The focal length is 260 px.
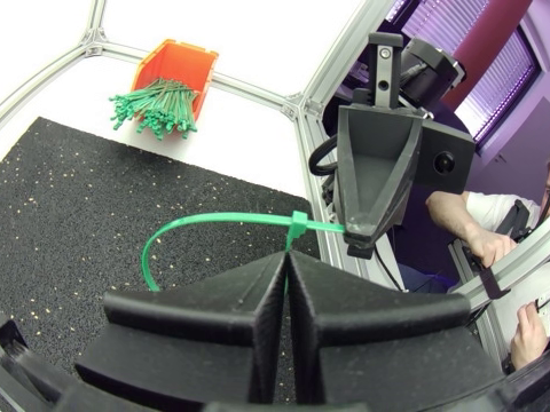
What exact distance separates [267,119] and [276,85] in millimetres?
144

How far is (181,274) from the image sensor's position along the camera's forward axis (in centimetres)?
31.5

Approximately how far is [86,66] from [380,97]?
73.8cm

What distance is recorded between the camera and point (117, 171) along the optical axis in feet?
1.174

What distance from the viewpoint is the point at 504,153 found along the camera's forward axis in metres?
2.449

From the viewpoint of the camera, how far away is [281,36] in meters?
0.614

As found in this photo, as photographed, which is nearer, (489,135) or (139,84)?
(139,84)

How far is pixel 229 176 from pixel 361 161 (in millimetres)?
349

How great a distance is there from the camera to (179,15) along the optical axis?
0.534 metres

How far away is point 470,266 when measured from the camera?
1.769ft

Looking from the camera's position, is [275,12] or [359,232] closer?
[359,232]

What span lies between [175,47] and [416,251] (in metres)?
1.411

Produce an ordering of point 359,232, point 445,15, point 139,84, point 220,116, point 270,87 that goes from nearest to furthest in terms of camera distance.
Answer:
point 359,232
point 139,84
point 220,116
point 270,87
point 445,15

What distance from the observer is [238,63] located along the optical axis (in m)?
0.670

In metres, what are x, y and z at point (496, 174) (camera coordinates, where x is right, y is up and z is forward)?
(3.039, 0.365, 2.583)

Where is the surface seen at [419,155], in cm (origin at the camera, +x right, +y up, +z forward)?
(10.3, 3.5, 16.2)

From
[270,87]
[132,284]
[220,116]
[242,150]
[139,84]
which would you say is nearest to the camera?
[132,284]

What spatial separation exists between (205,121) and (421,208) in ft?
3.131

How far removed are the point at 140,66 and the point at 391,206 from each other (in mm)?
475

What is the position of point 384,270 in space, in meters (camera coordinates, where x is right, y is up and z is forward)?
(0.225, -0.138, 0.495)

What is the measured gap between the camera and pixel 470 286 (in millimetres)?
202

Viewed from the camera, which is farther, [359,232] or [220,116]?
[220,116]

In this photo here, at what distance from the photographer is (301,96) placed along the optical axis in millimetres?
733
